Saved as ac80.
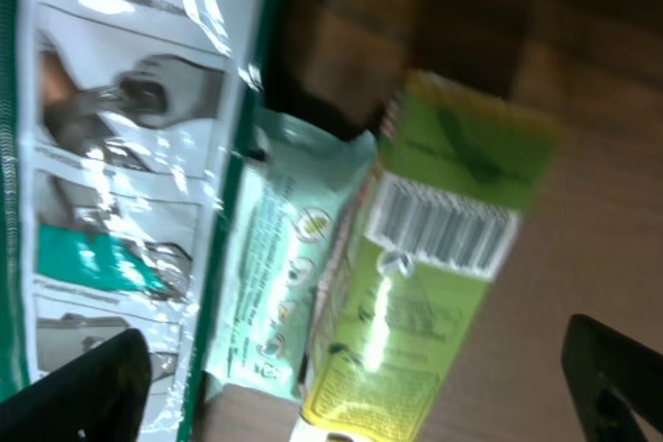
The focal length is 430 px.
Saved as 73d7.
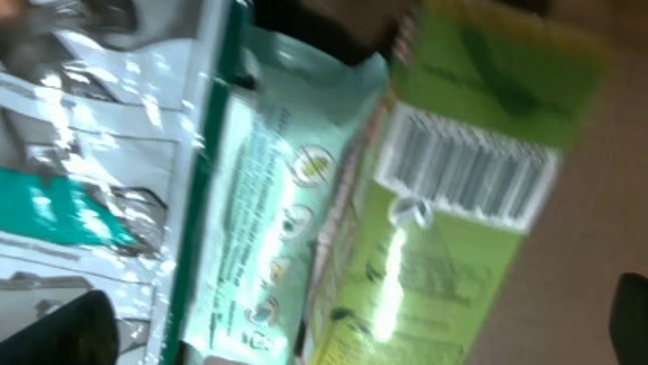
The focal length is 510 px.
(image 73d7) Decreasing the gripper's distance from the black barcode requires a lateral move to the right.
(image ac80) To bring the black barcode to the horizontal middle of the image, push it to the left.
